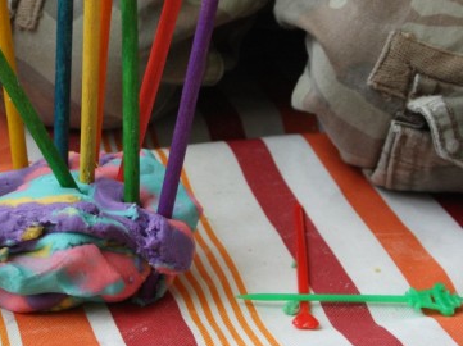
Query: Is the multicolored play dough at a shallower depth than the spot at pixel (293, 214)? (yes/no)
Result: Yes.
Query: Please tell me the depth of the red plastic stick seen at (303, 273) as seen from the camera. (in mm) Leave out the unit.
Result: 807
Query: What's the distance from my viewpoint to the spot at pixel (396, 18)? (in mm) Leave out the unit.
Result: 828
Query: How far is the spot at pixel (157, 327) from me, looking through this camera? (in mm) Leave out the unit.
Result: 761
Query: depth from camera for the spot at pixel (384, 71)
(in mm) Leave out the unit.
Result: 831
